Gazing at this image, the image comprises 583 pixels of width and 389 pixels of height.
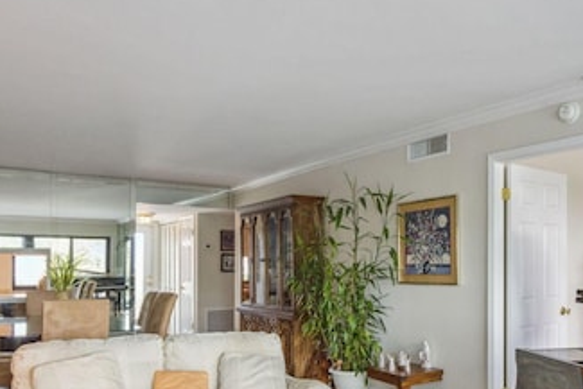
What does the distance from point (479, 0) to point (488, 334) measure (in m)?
2.56

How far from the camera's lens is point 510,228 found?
4.09m

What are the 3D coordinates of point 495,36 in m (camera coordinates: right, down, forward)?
(1.07, -0.81, 2.85)

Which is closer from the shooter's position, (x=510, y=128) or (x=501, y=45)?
(x=501, y=45)

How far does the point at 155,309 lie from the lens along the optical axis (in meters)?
5.66

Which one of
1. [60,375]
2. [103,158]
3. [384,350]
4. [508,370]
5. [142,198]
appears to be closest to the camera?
[60,375]

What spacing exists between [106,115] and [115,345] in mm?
2055

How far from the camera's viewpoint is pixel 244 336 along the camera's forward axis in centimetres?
357

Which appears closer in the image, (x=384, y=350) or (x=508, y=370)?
(x=508, y=370)

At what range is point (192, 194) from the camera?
8.21 meters

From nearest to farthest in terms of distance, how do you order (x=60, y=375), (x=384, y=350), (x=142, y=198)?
(x=60, y=375)
(x=384, y=350)
(x=142, y=198)

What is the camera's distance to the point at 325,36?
294cm

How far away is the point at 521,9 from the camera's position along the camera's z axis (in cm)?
255

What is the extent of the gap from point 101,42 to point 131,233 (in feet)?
15.7

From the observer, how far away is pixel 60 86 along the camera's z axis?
153 inches

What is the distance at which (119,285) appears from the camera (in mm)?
7416

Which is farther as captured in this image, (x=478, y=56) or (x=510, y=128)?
(x=510, y=128)

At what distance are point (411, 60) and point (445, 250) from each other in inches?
74.0

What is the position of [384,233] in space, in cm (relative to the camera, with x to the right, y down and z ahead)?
(91, 39, 516)

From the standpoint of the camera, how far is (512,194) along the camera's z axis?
4126mm

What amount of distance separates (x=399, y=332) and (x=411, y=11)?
3226mm

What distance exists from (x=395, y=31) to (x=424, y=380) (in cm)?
285

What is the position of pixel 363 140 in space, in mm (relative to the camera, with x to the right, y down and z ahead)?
(704, -501, 5271)
